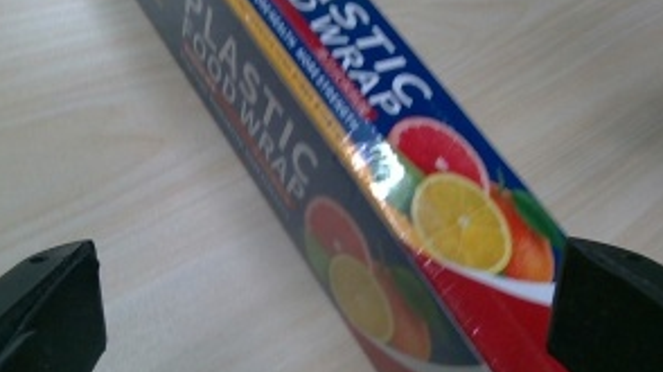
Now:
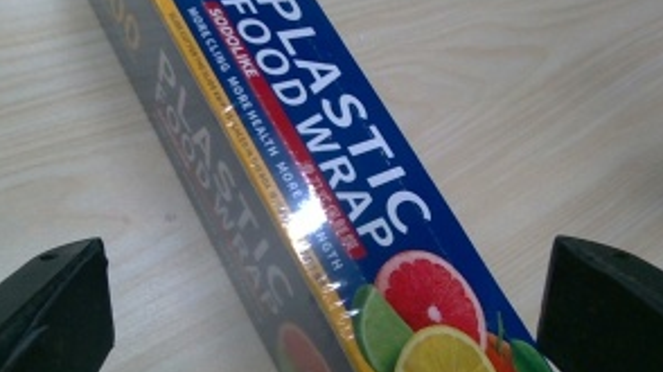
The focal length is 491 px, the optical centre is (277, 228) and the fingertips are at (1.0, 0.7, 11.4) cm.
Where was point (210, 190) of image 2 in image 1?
[236, 101]
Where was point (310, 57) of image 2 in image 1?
out of view
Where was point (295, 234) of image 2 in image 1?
[316, 105]
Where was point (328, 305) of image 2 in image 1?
[348, 157]
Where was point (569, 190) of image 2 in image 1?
[558, 117]
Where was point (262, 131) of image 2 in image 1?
[281, 29]
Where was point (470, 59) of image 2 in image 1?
[458, 12]
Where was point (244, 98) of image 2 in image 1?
[264, 3]
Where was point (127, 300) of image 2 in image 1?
[166, 205]
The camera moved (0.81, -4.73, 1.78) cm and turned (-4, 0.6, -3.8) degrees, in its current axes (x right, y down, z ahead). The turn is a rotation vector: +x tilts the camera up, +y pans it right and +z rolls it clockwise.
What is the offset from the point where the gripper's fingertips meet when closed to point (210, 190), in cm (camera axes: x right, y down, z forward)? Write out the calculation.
Same point in image 1: (236, 101)
Lens distortion: small
With the camera's turn undone = (236, 101) rotated by (4, -0.6, 3.8) degrees = (240, 61)
Shift in y = 61 - 190 = -129 px
Pixels from centre = 61 - 228 = -167 px
Depth = (focal length · move down - pixels from centre · move ahead) / shift = (491 · (-4.73) - (-167) · 1.78) / (-129) = (-2322.43 - (-297.26)) / (-129) = -2025.17 / (-129) = 15.7 cm
Right of the camera = (x - centre x) · depth / focal length = (210 - 277) · 15.7 / 491 = -2.1 cm
Down from the camera = (y - centre y) · depth / focal length = (190 - 228) · 15.7 / 491 = -1.2 cm
Offset = (right, down, depth) - fingertips = (-2.1, -1.2, 15.7) - (1.0, 0.7, 11.4) = (-3.1, -1.9, 4.3) cm
Is that point where the fingertips would close? no
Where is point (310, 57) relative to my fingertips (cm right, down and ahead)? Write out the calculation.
Same point in image 1: out of view, so can't triangulate
Estimated depth ≈ 14.5 cm
Right of the camera = (x - centre x) · depth / focal length = (310 - 277) · 14.5 / 491 = 1.0 cm
Down from the camera = (y - centre y) · depth / focal length = (57 - 228) · 14.5 / 491 = -5.0 cm
Offset = (right, down, depth) - fingertips = (1.0, -5.0, 14.5) - (1.0, 0.7, 11.4) = (0.0, -5.7, 3.1) cm
Is that point where the fingertips would close? no
